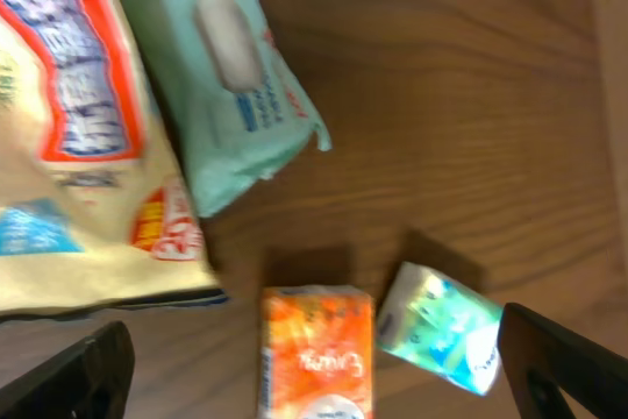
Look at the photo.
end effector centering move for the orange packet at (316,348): right by 6 millimeters, down by 67 millimeters
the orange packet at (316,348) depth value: 183 millimeters
